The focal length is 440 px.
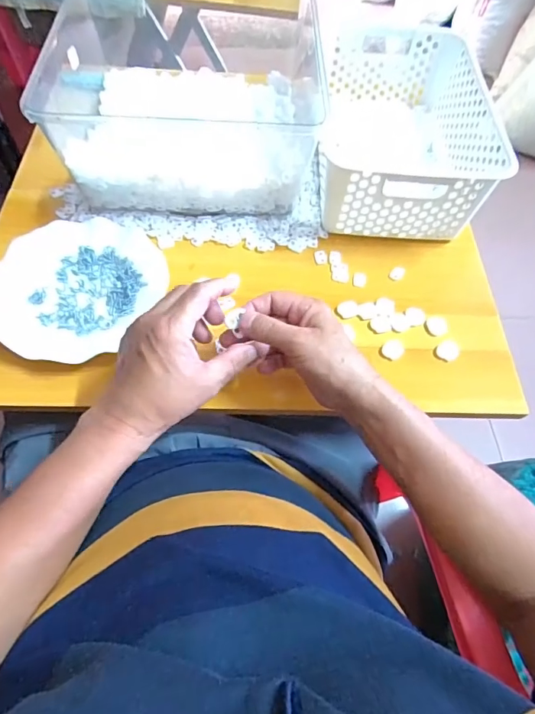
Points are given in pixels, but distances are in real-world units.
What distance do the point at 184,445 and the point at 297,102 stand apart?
499mm

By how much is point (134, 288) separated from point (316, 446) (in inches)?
10.58

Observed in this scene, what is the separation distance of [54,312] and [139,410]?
0.667 feet

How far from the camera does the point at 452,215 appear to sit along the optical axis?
50.5 centimetres

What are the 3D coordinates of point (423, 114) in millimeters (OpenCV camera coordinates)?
(235, -367, 661)

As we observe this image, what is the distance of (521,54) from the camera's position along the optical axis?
5.118ft

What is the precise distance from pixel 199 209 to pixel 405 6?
2.006m

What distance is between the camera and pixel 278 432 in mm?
494

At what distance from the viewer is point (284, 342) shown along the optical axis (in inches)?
14.54

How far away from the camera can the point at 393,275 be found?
0.520 metres

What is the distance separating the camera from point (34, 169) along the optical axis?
577 millimetres

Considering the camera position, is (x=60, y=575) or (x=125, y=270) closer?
(x=60, y=575)

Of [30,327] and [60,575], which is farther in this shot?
[30,327]

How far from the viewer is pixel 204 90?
2.054 ft

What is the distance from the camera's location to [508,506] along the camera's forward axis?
0.348 metres

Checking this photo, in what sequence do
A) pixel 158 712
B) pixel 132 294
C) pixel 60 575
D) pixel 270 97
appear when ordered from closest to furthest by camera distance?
pixel 158 712
pixel 60 575
pixel 132 294
pixel 270 97

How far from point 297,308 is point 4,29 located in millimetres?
1091

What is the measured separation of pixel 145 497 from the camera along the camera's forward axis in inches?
14.81

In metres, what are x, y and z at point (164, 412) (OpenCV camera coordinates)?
(-0.081, 0.044, 0.345)

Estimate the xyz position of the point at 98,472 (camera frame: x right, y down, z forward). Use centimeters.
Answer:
(-12.5, 8.5, 32.4)

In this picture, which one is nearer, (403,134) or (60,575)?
(60,575)

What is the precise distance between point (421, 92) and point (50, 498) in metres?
0.715

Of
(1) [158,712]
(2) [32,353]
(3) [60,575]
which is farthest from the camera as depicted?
(2) [32,353]
